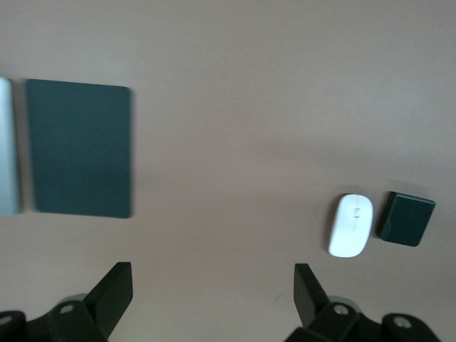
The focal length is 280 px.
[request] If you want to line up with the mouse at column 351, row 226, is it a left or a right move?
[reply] right
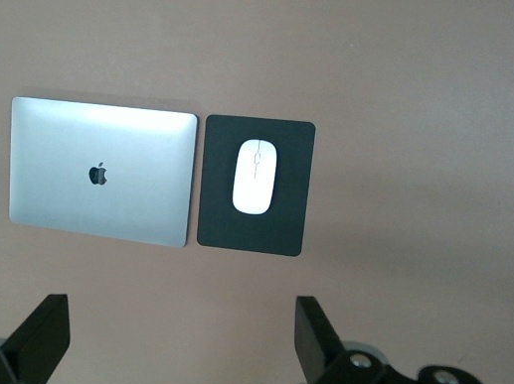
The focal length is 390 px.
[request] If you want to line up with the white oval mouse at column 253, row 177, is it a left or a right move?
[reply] right
